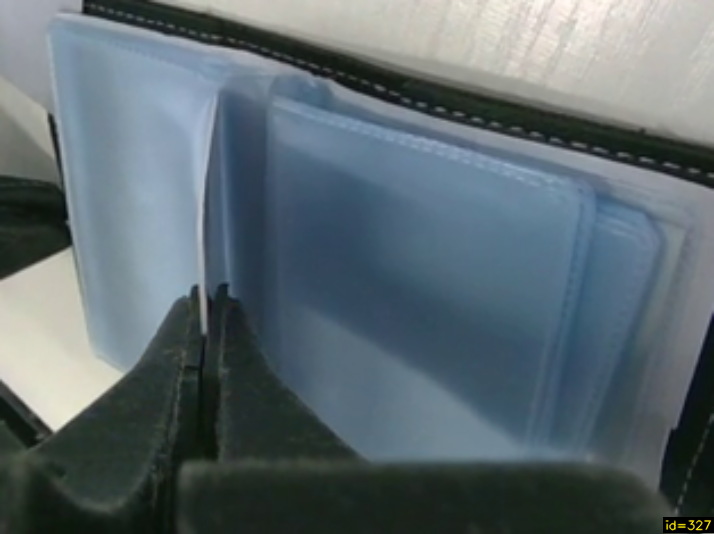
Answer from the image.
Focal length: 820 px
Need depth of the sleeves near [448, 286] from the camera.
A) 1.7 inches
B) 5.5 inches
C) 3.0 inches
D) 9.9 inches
B) 5.5 inches
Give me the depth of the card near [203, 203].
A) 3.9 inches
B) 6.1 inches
B) 6.1 inches
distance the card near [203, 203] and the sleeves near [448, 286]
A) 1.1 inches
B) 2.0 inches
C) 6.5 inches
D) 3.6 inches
B) 2.0 inches
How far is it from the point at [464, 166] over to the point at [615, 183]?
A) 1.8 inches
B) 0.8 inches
B) 0.8 inches
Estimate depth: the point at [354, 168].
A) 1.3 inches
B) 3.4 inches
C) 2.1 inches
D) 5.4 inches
D) 5.4 inches
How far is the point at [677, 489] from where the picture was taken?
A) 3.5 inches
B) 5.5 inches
B) 5.5 inches
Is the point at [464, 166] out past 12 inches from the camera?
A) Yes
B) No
B) No
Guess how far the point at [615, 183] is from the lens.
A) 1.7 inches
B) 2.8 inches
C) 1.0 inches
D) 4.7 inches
D) 4.7 inches
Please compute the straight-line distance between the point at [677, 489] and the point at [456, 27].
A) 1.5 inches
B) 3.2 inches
B) 3.2 inches
